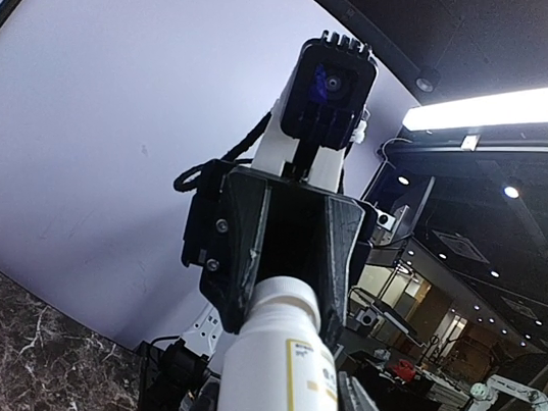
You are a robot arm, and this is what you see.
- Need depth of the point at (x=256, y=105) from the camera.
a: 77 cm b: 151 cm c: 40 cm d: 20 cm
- a
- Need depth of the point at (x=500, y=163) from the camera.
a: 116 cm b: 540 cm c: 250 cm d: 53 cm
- d
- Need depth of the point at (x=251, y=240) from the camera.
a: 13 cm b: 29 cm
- a
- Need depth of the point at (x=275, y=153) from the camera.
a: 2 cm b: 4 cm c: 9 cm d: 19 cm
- d
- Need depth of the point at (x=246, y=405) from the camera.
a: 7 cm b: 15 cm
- a
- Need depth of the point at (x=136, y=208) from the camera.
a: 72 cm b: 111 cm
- a
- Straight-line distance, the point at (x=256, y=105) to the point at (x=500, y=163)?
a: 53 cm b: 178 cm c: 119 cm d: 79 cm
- a
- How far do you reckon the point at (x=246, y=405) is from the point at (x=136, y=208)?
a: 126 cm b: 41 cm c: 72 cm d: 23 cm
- c
